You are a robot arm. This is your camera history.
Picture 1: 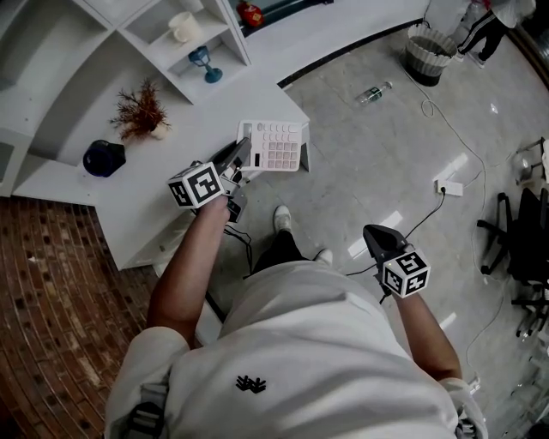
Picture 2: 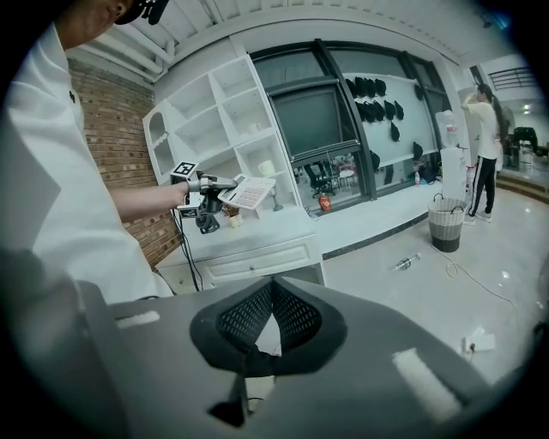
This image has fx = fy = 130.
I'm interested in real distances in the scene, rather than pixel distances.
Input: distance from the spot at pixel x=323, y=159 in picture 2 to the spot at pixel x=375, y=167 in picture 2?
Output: 69.1 cm
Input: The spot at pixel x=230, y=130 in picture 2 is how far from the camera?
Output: 73.5 cm
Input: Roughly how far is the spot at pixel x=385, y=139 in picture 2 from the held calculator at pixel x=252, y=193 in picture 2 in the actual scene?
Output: 200.3 cm
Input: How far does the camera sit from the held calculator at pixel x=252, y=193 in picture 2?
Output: 35.1 cm
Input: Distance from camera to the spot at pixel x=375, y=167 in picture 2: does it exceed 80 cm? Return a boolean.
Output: true
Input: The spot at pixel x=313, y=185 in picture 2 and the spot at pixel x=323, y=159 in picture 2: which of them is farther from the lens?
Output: the spot at pixel x=313, y=185 in picture 2
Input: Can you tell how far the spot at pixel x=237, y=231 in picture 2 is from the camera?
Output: 79.5 cm
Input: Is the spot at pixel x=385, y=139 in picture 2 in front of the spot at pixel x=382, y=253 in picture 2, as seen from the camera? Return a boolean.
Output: false
